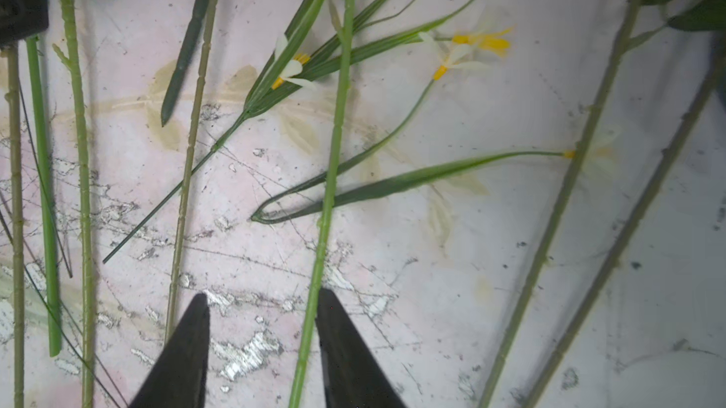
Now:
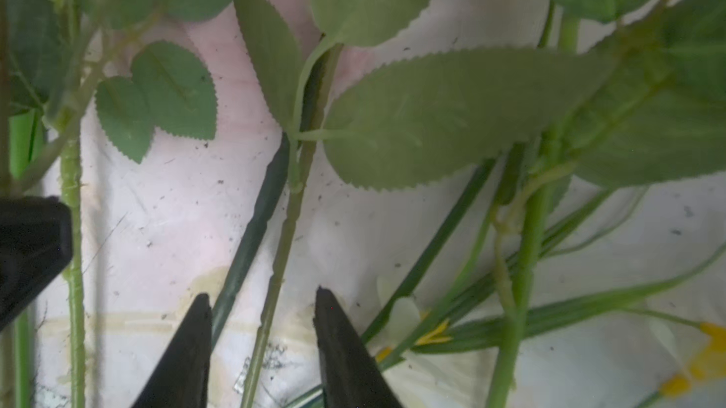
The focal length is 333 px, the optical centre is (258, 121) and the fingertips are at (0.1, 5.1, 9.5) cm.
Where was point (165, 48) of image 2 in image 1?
out of view
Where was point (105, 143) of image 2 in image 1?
out of view
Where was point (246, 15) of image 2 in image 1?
out of view
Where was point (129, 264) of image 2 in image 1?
[112, 67]
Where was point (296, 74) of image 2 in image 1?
out of view
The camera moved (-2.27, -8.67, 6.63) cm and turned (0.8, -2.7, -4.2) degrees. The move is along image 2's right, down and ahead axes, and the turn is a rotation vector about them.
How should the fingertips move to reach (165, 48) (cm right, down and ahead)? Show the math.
Match in image 1: out of view, so can't triangulate
Estimated depth ~ 13.0 cm
Right of the camera ~ -3.7 cm
Down from the camera ~ -2.7 cm
From the fingertips = (right, down, depth) - fingertips = (-3.7, -2.7, 13.0) - (0.1, 5.1, 9.5) = (-3.8, -7.8, 3.5) cm
Between the fingers? no
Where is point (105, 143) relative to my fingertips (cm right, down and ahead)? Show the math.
Match in image 1: out of view, so can't triangulate
Estimated depth ~ 13.9 cm
Right of the camera = (x - centre x) * depth / focal length = (105 - 258) * 13.9 / 333 = -6.4 cm
Down from the camera = (y - centre y) * depth / focal length = (143 - 121) * 13.9 / 333 = 0.9 cm
From the fingertips = (right, down, depth) - fingertips = (-6.4, 0.9, 13.9) - (0.1, 5.1, 9.5) = (-6.5, -4.2, 4.4) cm
Between the fingers? no
